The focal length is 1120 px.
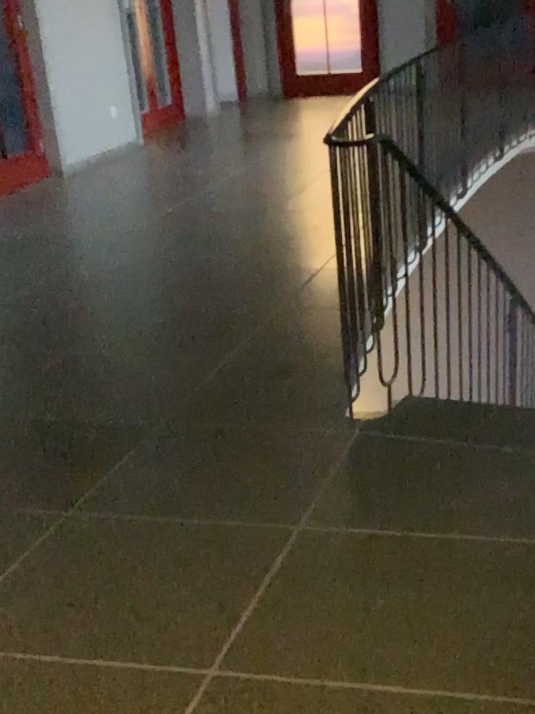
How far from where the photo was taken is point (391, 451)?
11.3 ft

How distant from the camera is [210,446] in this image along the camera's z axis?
361cm

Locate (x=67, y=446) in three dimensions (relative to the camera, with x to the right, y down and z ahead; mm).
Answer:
(-650, 291, 3707)

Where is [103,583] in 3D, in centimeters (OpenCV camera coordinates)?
(-41, 57, 282)

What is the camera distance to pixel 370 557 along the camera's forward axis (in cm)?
283

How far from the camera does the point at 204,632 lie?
2568 mm

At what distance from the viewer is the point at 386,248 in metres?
3.61

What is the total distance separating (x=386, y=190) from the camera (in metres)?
3.72

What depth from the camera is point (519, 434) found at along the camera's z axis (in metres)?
3.45

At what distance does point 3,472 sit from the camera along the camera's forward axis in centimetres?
355

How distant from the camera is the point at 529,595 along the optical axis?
8.48 ft

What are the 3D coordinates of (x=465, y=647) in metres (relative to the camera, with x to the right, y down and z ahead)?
(0.43, 0.63, 2.40)
